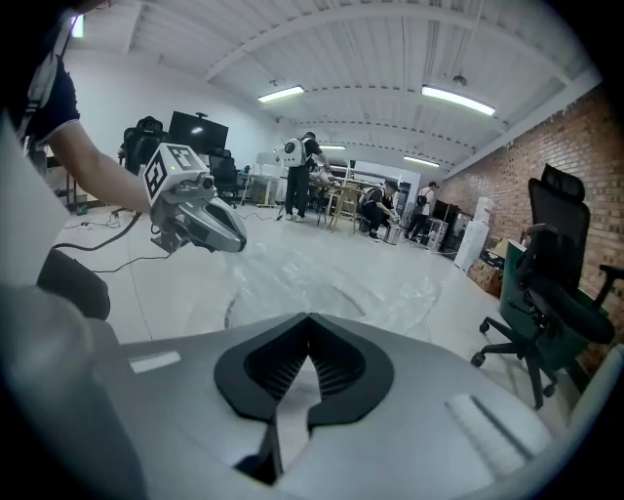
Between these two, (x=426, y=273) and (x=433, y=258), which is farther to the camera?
(x=433, y=258)

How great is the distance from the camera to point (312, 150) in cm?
197.9

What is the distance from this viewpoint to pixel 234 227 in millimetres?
211

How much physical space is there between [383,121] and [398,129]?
0.482 m

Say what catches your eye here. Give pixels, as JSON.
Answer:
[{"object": "bag", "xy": [331, 284]}]

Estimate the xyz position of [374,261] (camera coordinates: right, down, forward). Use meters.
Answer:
(0.633, 0.158, 1.389)

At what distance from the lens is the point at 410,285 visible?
3.298 feet

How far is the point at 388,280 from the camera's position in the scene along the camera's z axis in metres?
1.022

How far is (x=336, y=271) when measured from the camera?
1007 mm

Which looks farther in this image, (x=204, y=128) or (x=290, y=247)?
(x=204, y=128)

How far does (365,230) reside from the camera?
2892 millimetres

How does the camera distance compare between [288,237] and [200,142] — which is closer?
[288,237]

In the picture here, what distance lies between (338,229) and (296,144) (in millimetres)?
1562

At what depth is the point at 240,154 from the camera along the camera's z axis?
338.0 centimetres

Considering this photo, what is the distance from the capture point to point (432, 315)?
0.662 m

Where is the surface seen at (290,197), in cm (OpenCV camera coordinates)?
(-36.1, -81.8, 246.0)

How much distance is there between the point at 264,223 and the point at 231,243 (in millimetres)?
1867

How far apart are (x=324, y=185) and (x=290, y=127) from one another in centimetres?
375.2
